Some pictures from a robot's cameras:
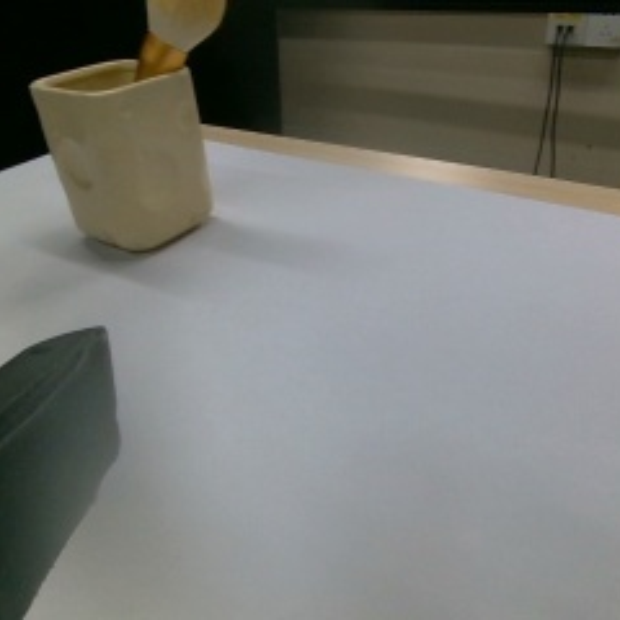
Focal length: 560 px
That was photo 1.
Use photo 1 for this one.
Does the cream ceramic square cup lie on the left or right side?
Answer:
Left
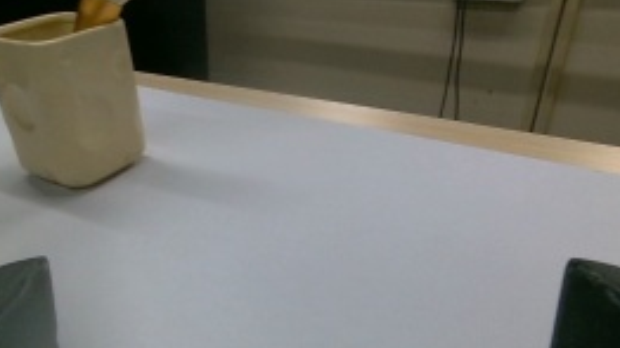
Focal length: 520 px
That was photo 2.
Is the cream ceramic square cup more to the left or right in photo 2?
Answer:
Left
